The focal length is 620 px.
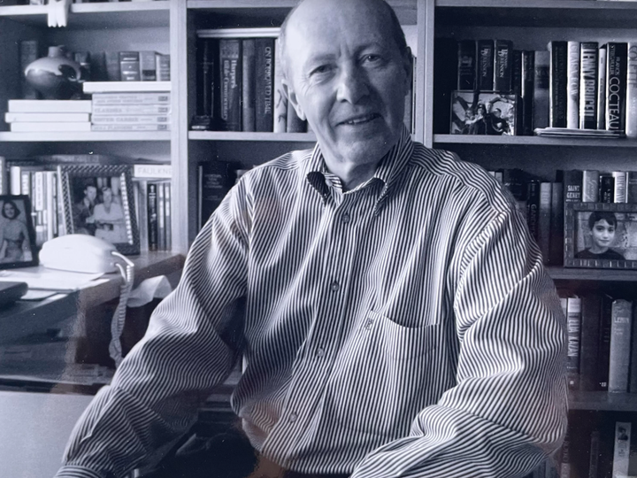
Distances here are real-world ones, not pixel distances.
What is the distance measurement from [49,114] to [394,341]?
1350mm

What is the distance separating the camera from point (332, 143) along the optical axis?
0.97 m

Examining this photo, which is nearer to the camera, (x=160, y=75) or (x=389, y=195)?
(x=389, y=195)

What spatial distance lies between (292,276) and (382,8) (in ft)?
1.43

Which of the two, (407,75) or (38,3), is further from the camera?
(38,3)

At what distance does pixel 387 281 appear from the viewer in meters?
0.92

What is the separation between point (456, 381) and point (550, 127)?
96 centimetres

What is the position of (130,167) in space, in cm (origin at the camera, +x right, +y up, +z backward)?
(-55, 21, -182)

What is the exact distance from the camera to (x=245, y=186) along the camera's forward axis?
1033 millimetres

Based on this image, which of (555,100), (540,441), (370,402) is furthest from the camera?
(555,100)

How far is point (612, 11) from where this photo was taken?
5.34 ft

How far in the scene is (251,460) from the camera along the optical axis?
0.91 meters

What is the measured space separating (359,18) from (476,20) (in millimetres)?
938

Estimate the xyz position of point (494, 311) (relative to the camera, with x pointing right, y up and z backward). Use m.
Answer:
(0.22, -0.09, -0.77)

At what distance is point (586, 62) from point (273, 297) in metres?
1.13

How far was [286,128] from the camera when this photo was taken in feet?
5.62

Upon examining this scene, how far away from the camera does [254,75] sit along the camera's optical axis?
170cm

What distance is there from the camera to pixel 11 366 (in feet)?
3.91

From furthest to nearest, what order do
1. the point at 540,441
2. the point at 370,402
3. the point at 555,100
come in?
the point at 555,100 → the point at 370,402 → the point at 540,441

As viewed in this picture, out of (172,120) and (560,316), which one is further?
(172,120)

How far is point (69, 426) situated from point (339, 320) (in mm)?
393

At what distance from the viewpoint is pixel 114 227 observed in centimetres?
177

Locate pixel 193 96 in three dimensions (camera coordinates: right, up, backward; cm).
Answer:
(-34, 39, -171)
